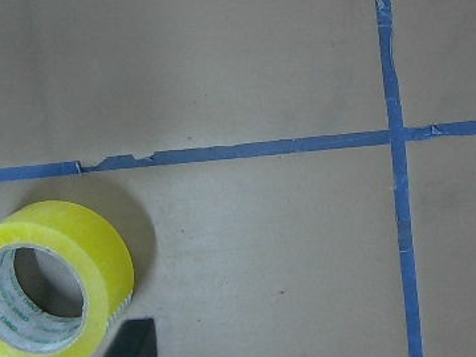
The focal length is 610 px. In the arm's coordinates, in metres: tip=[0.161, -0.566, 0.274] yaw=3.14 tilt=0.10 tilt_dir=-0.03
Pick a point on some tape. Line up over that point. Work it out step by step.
Tape: pixel (31, 340)
Spot straight below the gripper: (350, 155)
Offset right in the image ~ -0.227 m
Offset up in the image ~ -0.126 m
Image right, in the arm's axes = (cos(yaw), sin(yaw)) = (cos(3.14), sin(3.14)) = (-1.000, 0.002)
Image up, in the arm's axes = (-sin(yaw), cos(yaw)) = (-0.002, -1.000)
Move = offset right * image right + offset up * image up = -0.227 * (-1.000, 0.002) + (-0.126) * (-0.002, -1.000) = (0.227, 0.126) m
New position = tip + move = (0.161, -0.566) + (0.227, 0.126) = (0.388, -0.440) m
Length of the move = sqrt(0.227**2 + 0.126**2) = 0.260 m
Lined up before moving (within 0.02 m)? 0.260 >= 0.02, so no
